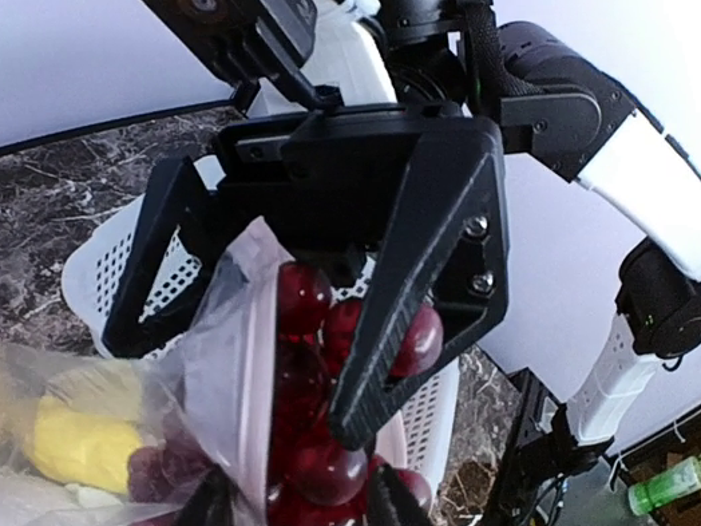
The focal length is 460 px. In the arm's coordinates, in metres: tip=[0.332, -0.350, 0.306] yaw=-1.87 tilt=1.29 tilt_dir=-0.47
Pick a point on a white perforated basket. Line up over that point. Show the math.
White perforated basket: pixel (92, 271)
Where the gripper would land: (301, 486)
Error right in the image ≈ -0.069 m
Error up in the image ≈ 0.200 m
Image right, in the arm's axes = (cos(yaw), sin(yaw)) = (cos(-1.87), sin(-1.87)) = (-0.295, -0.956)
Image up, in the arm's axes = (-sin(yaw), cos(yaw)) = (0.956, -0.295)
Move = error right · image right + error up · image up = -0.069 · (-0.295, -0.956) + 0.200 · (0.956, -0.295) = (0.212, 0.007) m
Goal = tip + move = (0.332, -0.350) + (0.212, 0.007) = (0.544, -0.343) m
Distance to move = √(0.212² + 0.007²) = 0.212 m
Already lined up (within 0.02 m)? 0.212 ≥ 0.02, so no
